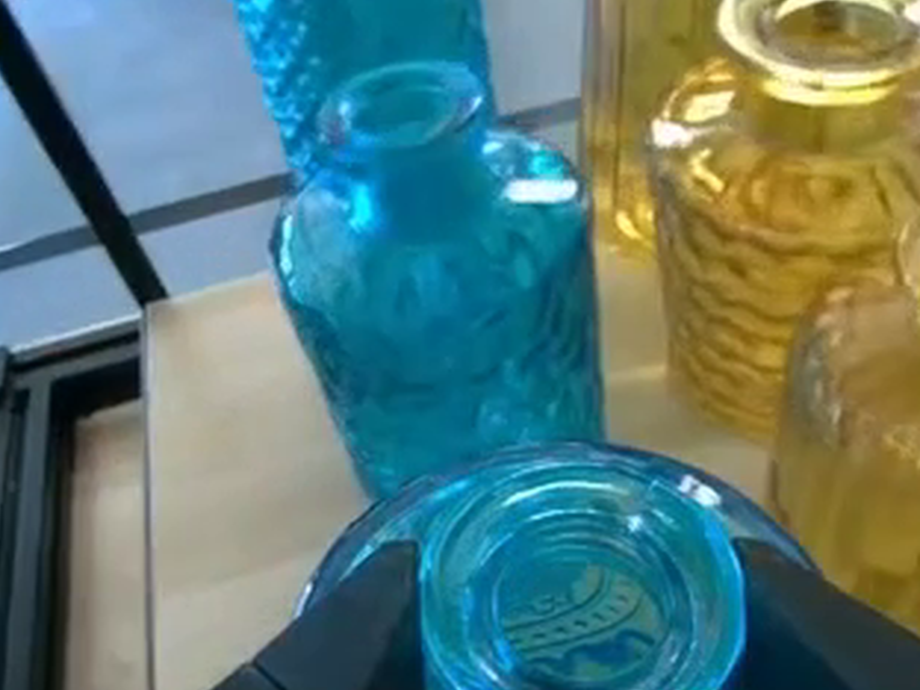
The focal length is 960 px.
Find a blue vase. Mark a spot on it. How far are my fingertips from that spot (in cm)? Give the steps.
Where the fingertips would meet: pixel (587, 591), depth ~ 11.0 cm
Blue vase: pixel (429, 249), depth ~ 16.8 cm
Ahead = object depth - fingertip depth = 16.8 - 11.0 = 5.8 cm
Right of the fingertips ~ -2.2 cm
Down from the fingertips ~ -5.0 cm
Total distance = sqrt(ahead**2 + right**2 + down**2) = sqrt(5.8**2 + (-2.2)**2 + (-5.0)**2) = 8.0 cm
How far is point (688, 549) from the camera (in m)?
0.100
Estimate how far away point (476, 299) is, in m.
0.170
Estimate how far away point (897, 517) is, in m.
0.153
